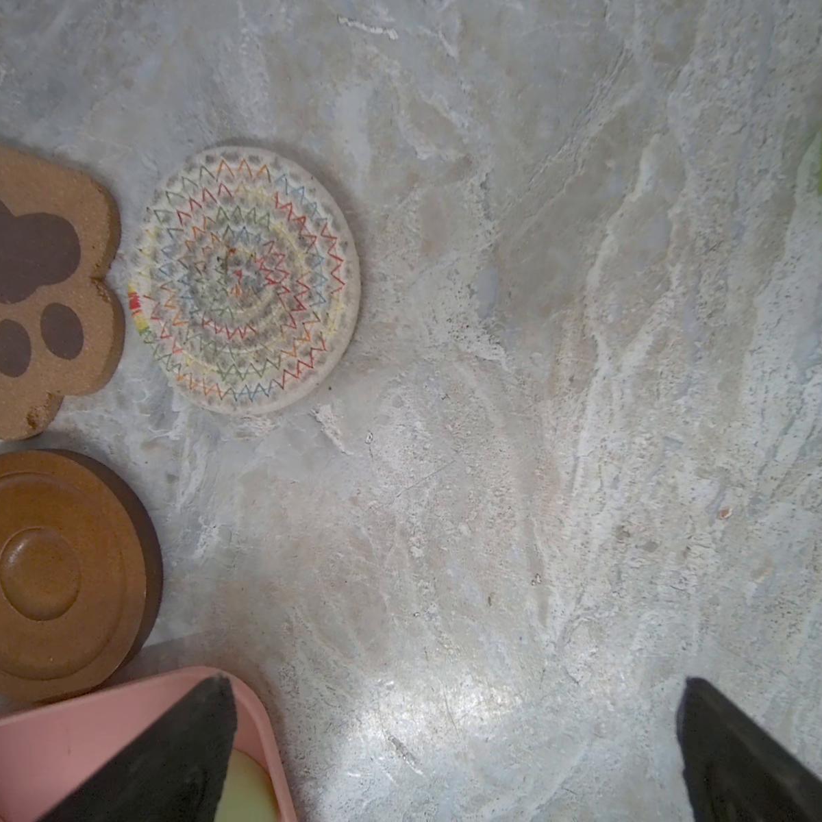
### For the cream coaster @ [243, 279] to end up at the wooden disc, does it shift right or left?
Left

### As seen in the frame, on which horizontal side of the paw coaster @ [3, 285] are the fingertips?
Right

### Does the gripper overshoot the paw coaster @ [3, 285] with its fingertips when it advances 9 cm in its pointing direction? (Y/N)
N

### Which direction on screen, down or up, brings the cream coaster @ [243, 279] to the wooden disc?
Down

